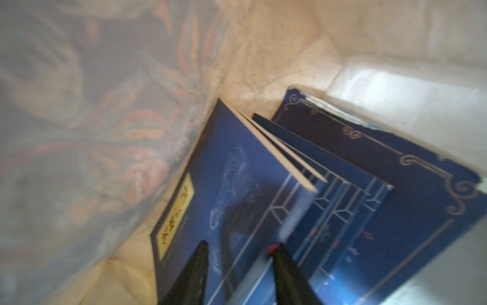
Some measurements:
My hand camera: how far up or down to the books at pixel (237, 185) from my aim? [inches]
Up: 0.5 inches.
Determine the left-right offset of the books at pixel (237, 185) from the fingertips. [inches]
Left: 0.1 inches.
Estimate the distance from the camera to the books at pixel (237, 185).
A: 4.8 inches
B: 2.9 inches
A
